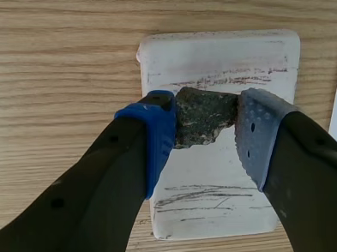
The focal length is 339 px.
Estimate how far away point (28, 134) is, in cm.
14.5
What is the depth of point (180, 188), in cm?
14.2
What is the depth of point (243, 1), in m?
0.128
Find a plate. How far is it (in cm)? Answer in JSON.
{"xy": [216, 184], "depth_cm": 14.4}
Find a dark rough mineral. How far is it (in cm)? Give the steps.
Location: (200, 117)
Edge pixels: (206, 91), (206, 144)
Size in the image = 144 − 91 = 53 px
Real size ≈ 2.2 cm
Distance from the camera = focal length × real size / size in the image = 339 × 2.2 / 53 = 14.1 cm
